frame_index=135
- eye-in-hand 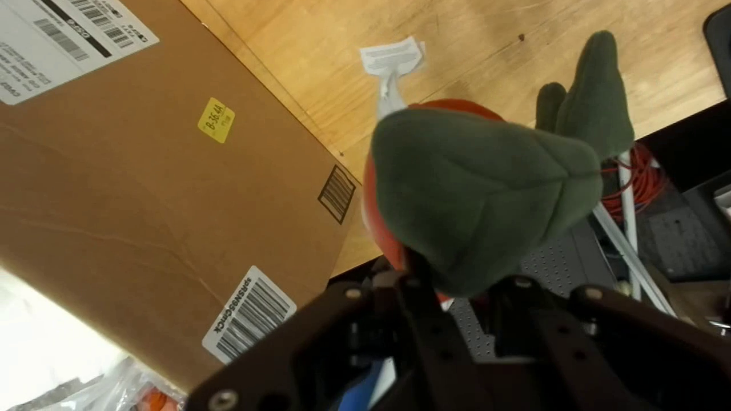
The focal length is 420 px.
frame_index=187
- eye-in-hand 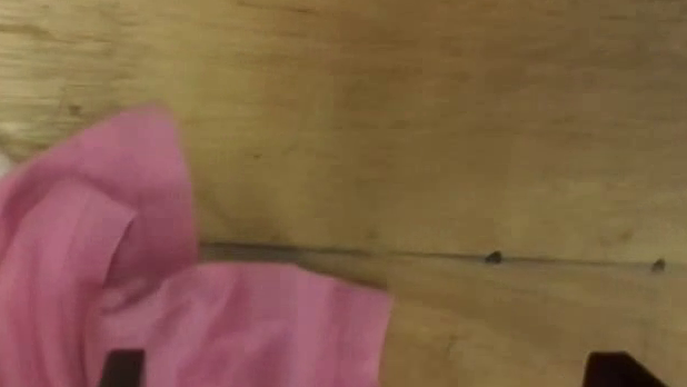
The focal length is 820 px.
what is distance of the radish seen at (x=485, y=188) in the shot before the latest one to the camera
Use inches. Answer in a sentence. The radish seen at (x=485, y=188) in the shot before the latest one sits about 4.9 inches away.
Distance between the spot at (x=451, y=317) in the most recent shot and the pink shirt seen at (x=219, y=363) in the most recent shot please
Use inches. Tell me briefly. 3.6 inches
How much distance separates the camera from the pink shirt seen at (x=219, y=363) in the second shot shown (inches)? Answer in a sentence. I'd say 9.8 inches.
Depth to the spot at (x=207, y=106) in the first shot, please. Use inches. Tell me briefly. About 14.5 inches from the camera.
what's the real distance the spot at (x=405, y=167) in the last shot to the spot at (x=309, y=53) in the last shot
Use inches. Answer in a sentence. They're about 2.0 inches apart.
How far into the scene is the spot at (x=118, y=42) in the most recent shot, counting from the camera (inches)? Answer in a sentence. It's roughly 9.8 inches from the lens.
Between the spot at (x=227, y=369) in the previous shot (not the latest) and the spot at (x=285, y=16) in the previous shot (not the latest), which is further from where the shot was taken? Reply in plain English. Looks like the spot at (x=285, y=16) in the previous shot (not the latest).
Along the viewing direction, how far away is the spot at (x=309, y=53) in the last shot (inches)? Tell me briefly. Roughly 10.7 inches from the viewpoint.
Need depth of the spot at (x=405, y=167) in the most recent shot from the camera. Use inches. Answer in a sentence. It's 11.3 inches away.
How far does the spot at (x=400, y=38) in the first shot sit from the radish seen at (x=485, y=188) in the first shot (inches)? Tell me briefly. ~12.6 inches
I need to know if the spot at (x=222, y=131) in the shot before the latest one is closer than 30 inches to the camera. Yes.
